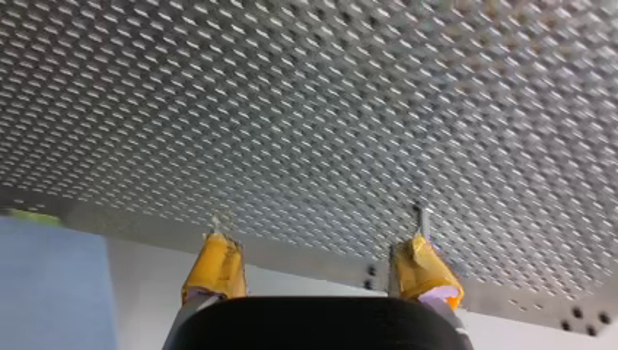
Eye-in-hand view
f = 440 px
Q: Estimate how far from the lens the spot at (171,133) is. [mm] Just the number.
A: 442
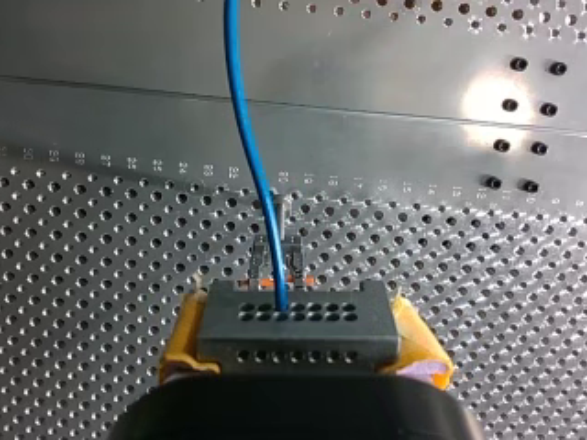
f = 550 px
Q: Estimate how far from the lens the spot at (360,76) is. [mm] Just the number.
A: 419
